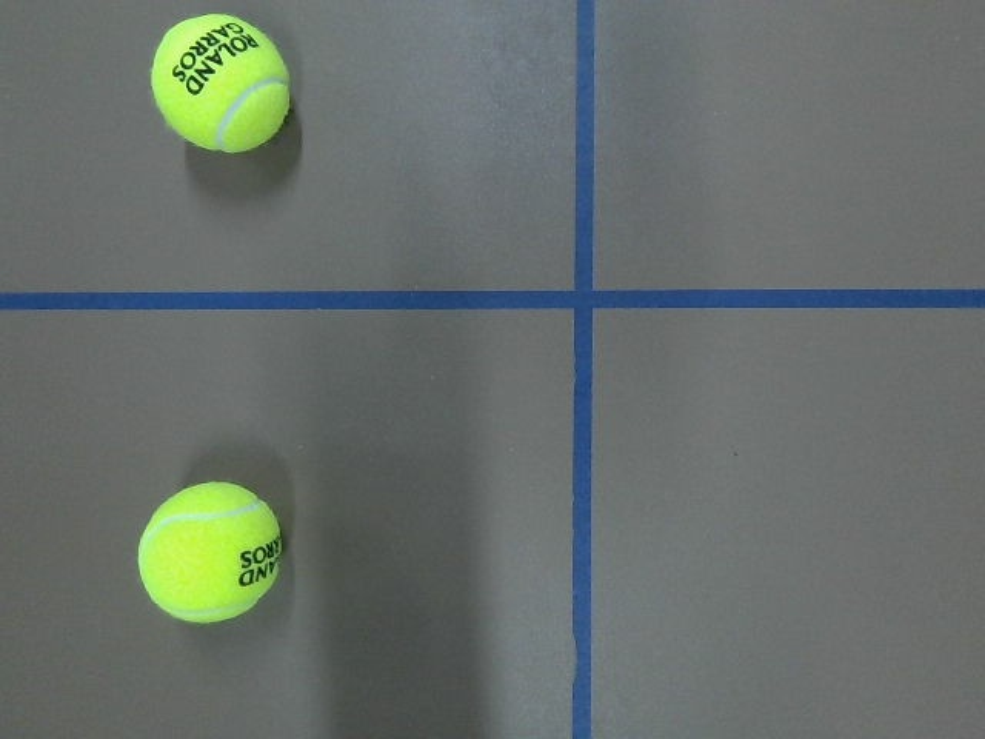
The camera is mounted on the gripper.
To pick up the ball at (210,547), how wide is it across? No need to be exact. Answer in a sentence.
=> The ball at (210,547) is roughly 7cm across.
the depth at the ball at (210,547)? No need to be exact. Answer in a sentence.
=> In this image, the depth of the ball at (210,547) is roughly 34cm.
